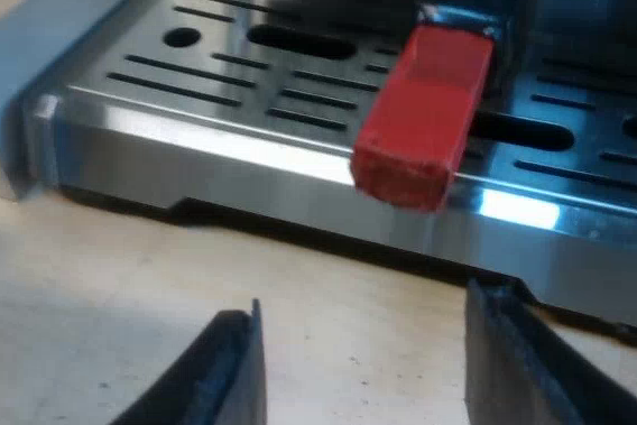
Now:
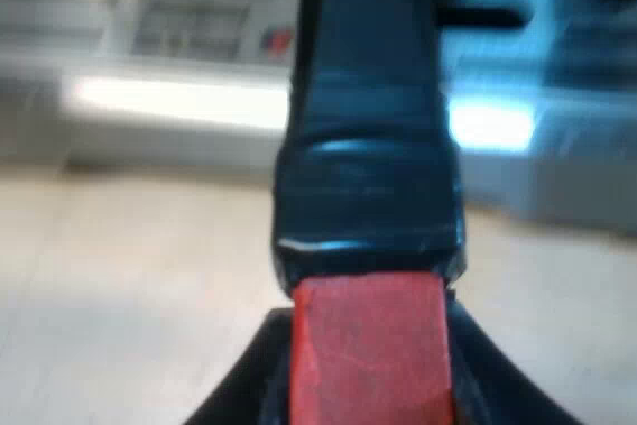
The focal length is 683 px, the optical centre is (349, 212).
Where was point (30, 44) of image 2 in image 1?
[184, 101]
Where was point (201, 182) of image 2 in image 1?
[282, 240]
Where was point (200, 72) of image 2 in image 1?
[314, 140]
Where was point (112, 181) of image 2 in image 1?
[208, 227]
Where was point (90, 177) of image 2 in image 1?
[190, 222]
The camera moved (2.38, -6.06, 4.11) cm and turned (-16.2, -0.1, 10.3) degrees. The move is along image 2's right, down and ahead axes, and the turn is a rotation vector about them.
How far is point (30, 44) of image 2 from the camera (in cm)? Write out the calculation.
In image 1: (184, 101)
Lens distortion: small
With the camera's turn undone = (184, 101) rotated by (16.2, 0.1, -10.3) degrees = (134, -76)
Parallax in y = -76 - 44 = -120 px
Pixels from centre = -76 - 212 = -288 px
Depth = (focal length · move down - pixels from centre · move ahead) / parallax = (683 · (-6.06) - (-288) · 4.11) / (-120) = (-4138.98 - (-1183.68)) / (-120) = -2955.3 / (-120) = 24.6 cm
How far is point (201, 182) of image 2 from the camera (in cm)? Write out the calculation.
In image 1: (282, 240)
Lens distortion: small
With the camera's turn undone = (282, 240) rotated by (16.2, 0.1, -10.3) degrees = (270, 57)
Parallax in y = 57 - 182 = -125 px
Pixels from centre = 57 - 212 = -155 px
Depth = (focal length · move down - pixels from centre · move ahead) / parallax = (683 · (-6.06) - (-155) · 4.11) / (-125) = (-4138.98 - (-637.05)) / (-125) = -3501.93 / (-125) = 28.0 cm
